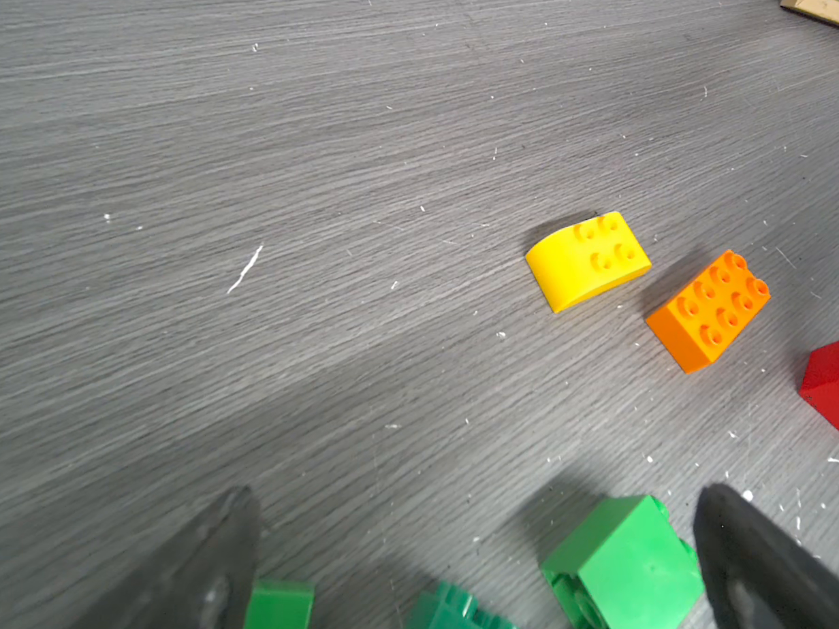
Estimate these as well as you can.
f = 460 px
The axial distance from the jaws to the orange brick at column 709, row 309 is 13 cm.
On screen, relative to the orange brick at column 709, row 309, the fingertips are lower.
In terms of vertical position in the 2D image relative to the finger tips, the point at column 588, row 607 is further down.
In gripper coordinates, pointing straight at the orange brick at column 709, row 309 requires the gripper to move down.
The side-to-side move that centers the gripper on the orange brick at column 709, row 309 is 12 cm right.
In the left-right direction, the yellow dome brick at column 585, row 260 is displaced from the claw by 6 cm right.
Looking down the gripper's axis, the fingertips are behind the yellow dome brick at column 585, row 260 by 13 cm.
